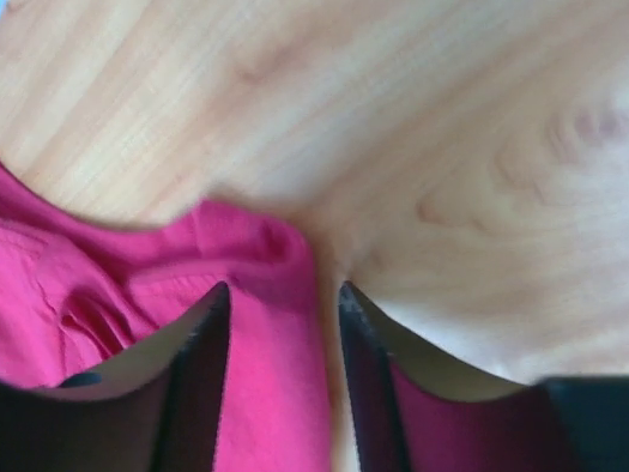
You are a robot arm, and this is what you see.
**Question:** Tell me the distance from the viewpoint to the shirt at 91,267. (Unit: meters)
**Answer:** about 0.191 meters

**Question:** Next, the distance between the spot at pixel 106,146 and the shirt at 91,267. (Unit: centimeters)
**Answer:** about 5.2 centimeters

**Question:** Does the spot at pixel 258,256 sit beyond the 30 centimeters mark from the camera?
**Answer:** nope

